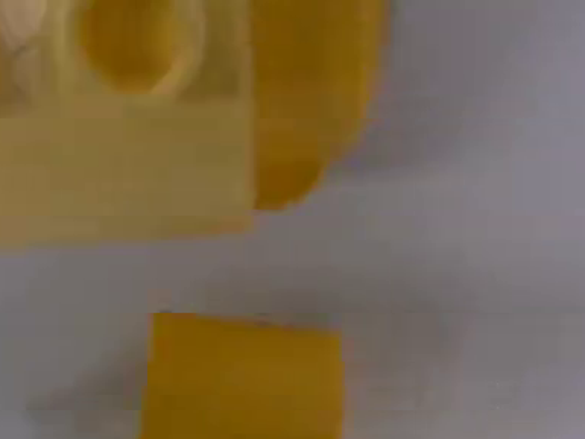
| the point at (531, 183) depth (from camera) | 9 cm |
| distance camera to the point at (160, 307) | 9 cm |
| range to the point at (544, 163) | 9 cm |
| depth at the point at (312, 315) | 10 cm |
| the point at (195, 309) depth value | 9 cm |
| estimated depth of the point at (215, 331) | 9 cm |
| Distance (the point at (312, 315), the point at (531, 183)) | 4 cm |
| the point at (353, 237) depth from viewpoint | 9 cm |
